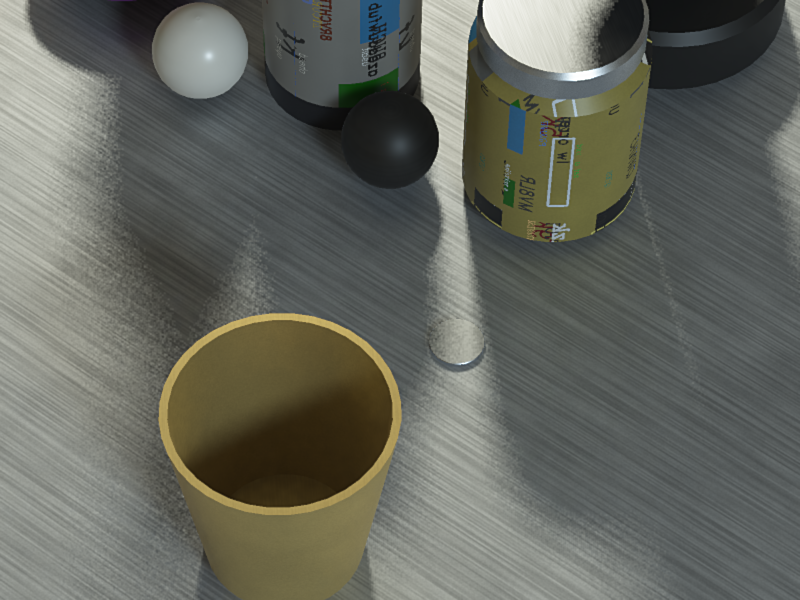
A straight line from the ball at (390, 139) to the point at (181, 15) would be 4.2 in long.
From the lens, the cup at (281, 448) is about 42.0 in away.
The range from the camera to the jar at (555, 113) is 42.4 in.
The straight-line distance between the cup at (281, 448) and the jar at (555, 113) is 6.4 in.
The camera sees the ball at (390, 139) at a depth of 44.6 in.
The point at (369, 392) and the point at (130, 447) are 4.6 in apart.
